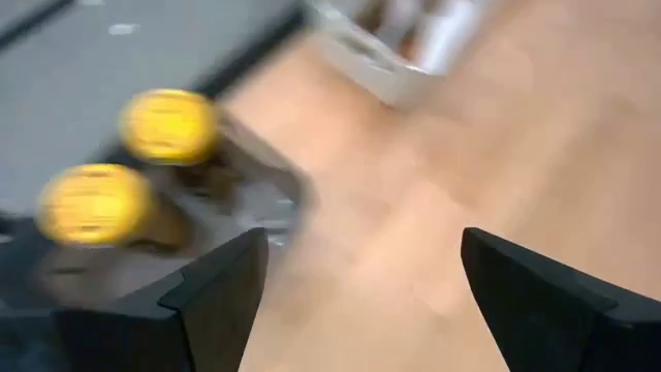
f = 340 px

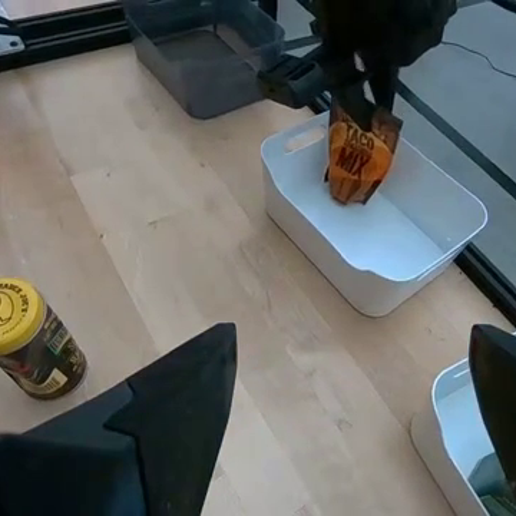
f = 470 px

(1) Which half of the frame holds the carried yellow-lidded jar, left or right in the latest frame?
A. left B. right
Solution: A
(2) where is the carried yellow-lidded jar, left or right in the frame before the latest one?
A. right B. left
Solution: B
